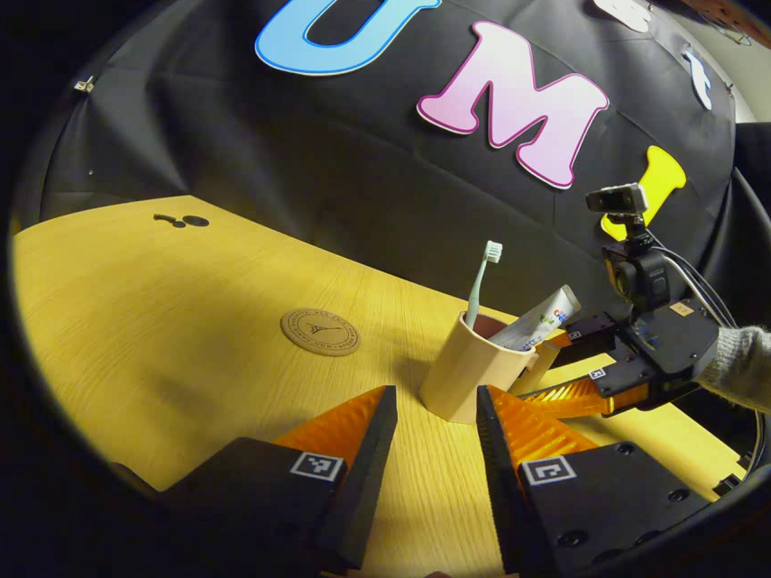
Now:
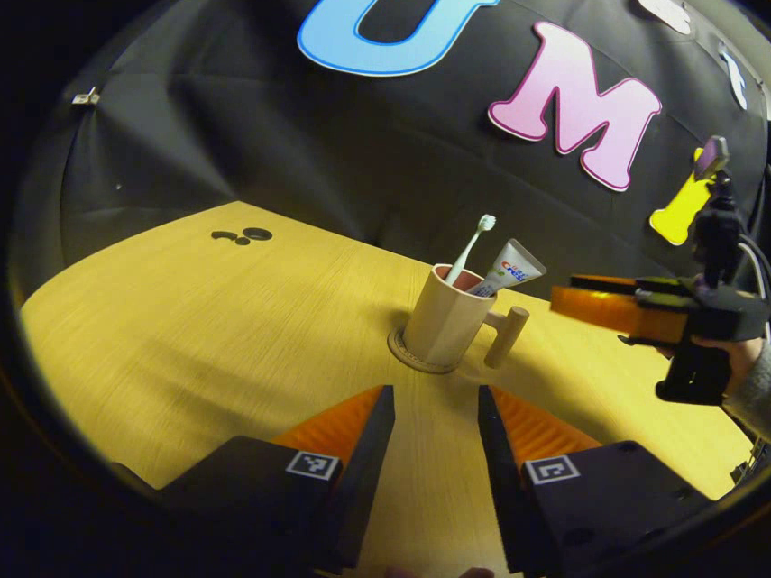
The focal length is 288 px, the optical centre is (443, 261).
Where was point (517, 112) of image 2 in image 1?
[446, 105]
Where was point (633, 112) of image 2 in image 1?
[575, 107]
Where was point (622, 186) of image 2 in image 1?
[565, 183]
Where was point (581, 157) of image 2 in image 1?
[516, 151]
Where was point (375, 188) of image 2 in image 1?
[308, 183]
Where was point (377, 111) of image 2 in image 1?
[314, 108]
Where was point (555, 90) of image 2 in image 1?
[488, 84]
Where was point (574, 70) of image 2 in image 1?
[510, 66]
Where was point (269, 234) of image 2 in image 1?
[206, 222]
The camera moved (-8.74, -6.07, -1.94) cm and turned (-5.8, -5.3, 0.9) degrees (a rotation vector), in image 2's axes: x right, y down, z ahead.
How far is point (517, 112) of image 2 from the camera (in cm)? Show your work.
Match in image 1: (446, 105)
Lens distortion: too large to triangulate
Depth by eye ≈ 43.5 cm
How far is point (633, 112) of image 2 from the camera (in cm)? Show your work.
Match in image 1: (575, 107)
Lens distortion: too large to triangulate
Depth by eye ≈ 43.7 cm
